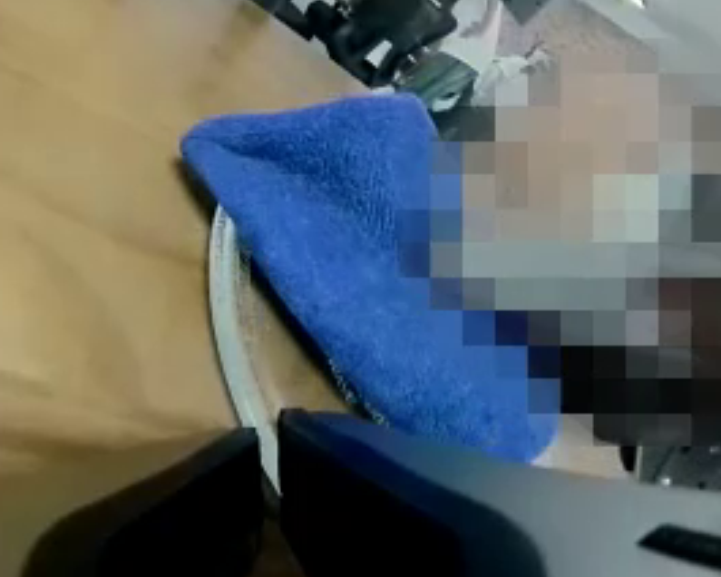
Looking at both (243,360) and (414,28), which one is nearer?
(243,360)

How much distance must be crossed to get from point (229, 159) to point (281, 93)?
0.509ft

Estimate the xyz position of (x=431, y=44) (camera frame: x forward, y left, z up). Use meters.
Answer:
(2.321, -0.496, 1.494)

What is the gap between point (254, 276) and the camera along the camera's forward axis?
149 millimetres

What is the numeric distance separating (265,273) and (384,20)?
238.1 centimetres

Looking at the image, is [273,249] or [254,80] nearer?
[273,249]

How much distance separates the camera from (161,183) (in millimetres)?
139

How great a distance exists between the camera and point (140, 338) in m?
0.10

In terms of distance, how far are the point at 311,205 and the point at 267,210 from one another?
17 millimetres

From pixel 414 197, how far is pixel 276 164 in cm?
5.5

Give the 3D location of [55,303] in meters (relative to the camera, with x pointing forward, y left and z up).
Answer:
(0.088, 0.078, -0.006)

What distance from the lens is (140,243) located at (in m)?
0.12

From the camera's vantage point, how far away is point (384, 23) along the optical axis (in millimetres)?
2020

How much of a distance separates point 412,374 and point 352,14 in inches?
95.93

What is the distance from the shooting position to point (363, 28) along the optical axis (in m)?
2.04

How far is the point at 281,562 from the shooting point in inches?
4.59

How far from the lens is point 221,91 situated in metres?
0.21

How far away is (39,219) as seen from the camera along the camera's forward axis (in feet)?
0.31

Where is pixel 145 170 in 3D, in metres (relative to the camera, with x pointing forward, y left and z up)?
(0.136, 0.080, 0.044)

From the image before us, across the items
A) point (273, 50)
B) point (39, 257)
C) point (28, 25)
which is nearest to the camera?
point (39, 257)

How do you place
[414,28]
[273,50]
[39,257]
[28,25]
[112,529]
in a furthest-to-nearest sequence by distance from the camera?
[414,28], [273,50], [28,25], [39,257], [112,529]

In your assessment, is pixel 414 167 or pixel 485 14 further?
pixel 485 14

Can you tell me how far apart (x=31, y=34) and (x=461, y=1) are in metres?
2.80
